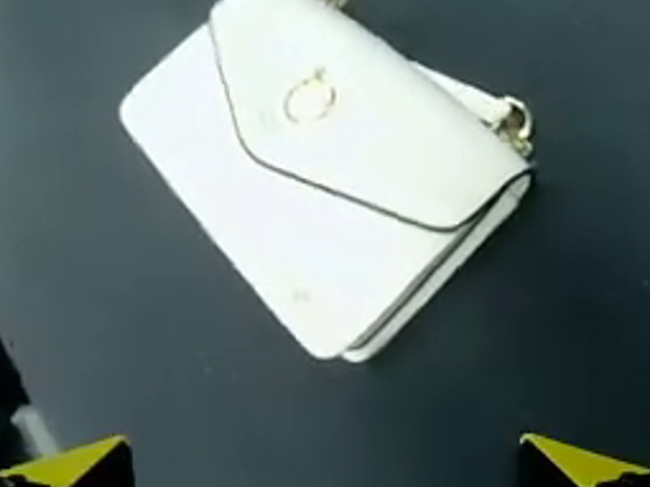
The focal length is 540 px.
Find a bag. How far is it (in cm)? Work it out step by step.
Location: (332, 177)
Edges: (223, 253), (410, 61)
Apparent size = √((410 - 223)² + (253 - 61)²) = 268 px
Physical size ≈ 13.4 cm
Distance = focal length × physical size / apparent size = 540 × 13.4 / 268 = 27.0 cm
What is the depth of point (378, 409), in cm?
27.6
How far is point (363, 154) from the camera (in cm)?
24.6
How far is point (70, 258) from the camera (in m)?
0.384
